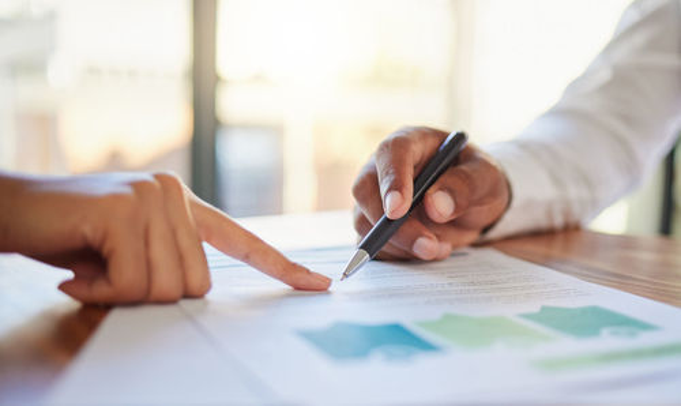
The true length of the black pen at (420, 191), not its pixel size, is 127 millimeters.
